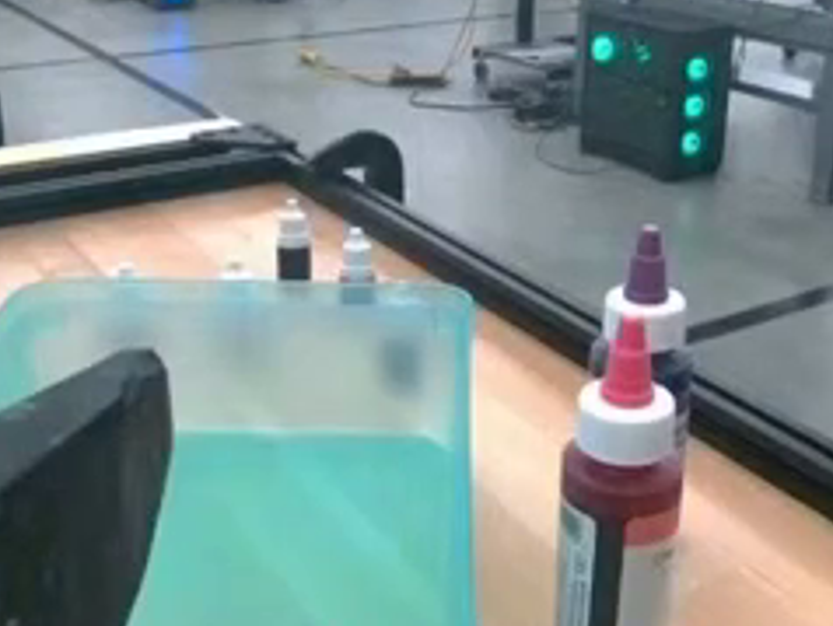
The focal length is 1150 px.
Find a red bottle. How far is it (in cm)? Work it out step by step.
Location: (621, 526)
Edge pixels: (561, 506), (680, 516)
Span in pixels = sqrt((680 - 561)^2 + (516 - 506)^2) = 119 px
Physical span: about 3.3 cm
Distance = focal length * physical span / span in pixels = 1150 * 3.3 / 119 = 31.9 cm
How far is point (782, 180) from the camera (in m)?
3.47
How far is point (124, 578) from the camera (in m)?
0.10
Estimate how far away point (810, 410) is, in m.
2.21
